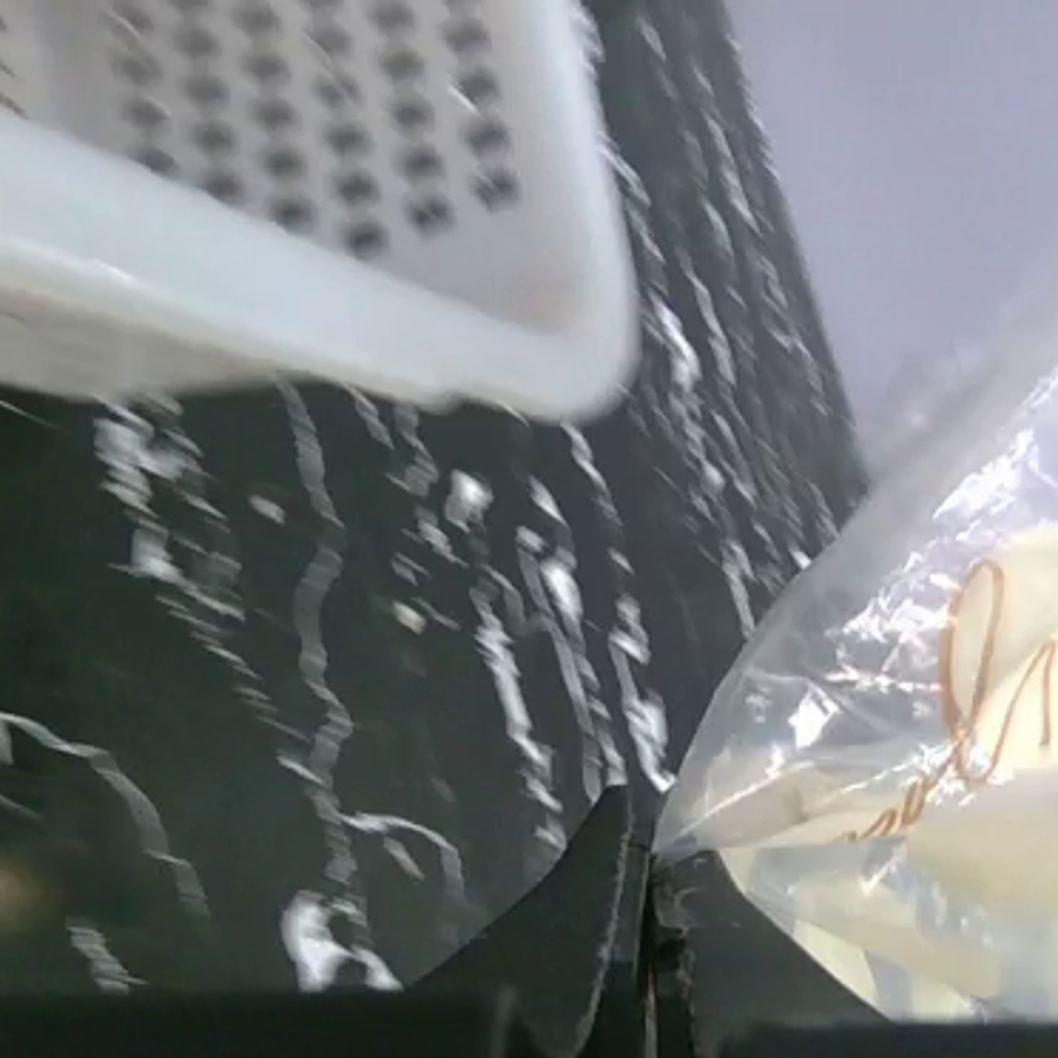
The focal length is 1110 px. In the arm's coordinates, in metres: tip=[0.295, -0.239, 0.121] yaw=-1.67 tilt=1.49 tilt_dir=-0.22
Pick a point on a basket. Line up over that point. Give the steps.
Basket: at (123, 194)
Spot straight below the gripper: (117, 962)
Error right in the picture ≈ -0.087 m
Error up in the picture ≈ 0.037 m
Picture right, in the arm's axes = (cos(yaw), sin(yaw)) = (cos(-1.67), sin(-1.67)) = (-0.099, -0.995)
Picture up, in the arm's axes = (-sin(yaw), cos(yaw)) = (0.995, -0.099)
Move = error right × picture right + error up × picture up = -0.087 × (-0.099, -0.995) + 0.037 × (0.995, -0.099) = (0.045, 0.083) m
Goal = tip + move = (0.295, -0.239) + (0.045, 0.083) = (0.340, -0.156) m
Length of the move = √(0.045² + 0.083²) = 0.094 m
Lined up before moving (within 0.02 m)? 0.094 ≥ 0.02, so no
